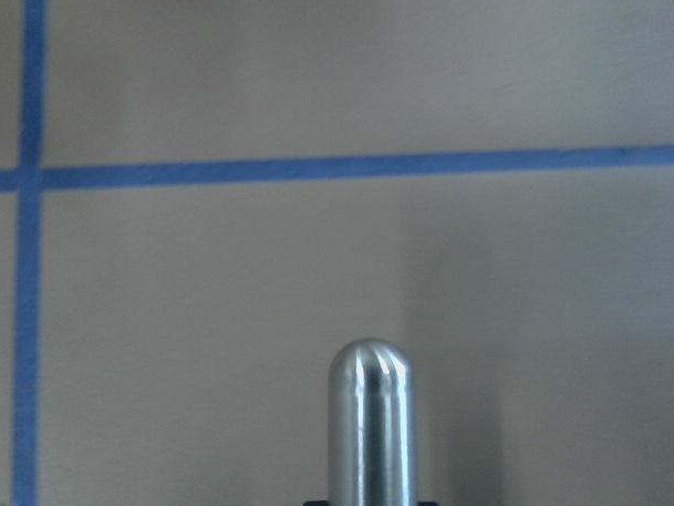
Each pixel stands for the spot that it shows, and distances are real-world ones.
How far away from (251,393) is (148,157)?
0.100 m

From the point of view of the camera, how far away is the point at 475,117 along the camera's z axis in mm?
214

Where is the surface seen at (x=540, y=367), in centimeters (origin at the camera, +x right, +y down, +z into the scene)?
(8.1, 4.5, 20.5)

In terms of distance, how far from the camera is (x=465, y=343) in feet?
0.669

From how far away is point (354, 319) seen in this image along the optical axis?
7.93 inches

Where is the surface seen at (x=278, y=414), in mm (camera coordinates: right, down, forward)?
(-22, 61, 194)

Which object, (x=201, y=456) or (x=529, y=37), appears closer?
(x=201, y=456)

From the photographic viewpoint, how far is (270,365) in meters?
0.196

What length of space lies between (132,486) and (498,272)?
16.2 centimetres

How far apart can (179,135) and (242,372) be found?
96mm

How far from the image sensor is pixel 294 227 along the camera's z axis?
0.204 meters

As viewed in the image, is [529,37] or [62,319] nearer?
[62,319]

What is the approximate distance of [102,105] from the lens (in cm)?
20.4

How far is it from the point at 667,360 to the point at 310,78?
18.6 centimetres

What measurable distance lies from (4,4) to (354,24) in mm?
141

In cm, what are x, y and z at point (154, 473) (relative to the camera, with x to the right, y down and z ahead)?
(-6.8, 8.2, 19.0)

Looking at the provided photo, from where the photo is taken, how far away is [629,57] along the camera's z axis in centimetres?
22.2

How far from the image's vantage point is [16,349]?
192 millimetres

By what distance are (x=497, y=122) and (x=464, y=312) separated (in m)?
0.080

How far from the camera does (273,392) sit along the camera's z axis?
195mm

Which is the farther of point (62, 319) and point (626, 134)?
point (626, 134)
